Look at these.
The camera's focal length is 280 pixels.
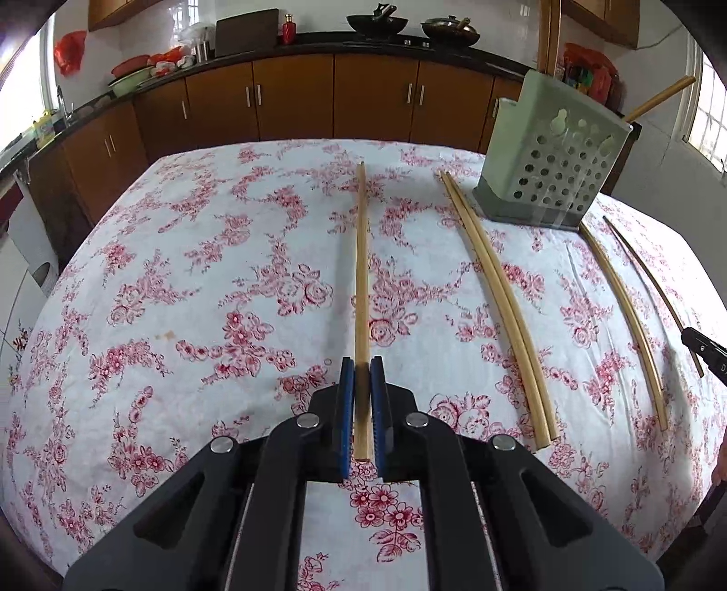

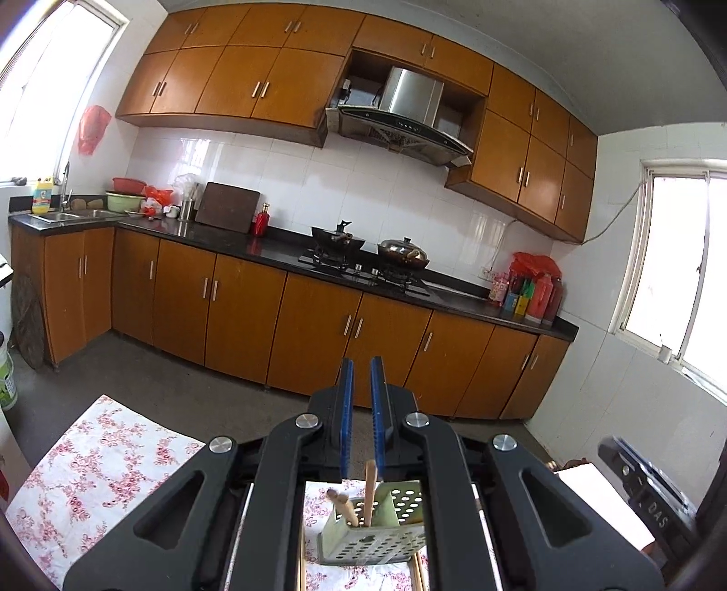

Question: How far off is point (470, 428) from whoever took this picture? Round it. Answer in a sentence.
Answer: The image puts point (470, 428) at a depth of 164 cm.

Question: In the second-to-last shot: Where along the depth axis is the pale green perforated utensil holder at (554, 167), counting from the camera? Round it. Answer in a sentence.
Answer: Looking through the camera, the pale green perforated utensil holder at (554, 167) is about 18 cm away.

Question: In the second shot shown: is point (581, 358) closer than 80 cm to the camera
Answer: no

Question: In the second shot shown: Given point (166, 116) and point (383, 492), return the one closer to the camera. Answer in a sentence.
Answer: Between point (166, 116) and point (383, 492), the one more in the foreground is point (383, 492).

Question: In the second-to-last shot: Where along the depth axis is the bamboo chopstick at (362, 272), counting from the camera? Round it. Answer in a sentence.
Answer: Measured from the camera, the bamboo chopstick at (362, 272) is 17 cm away.

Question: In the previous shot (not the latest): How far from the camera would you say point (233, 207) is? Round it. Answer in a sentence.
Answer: Point (233, 207) sits 22 cm from the camera.

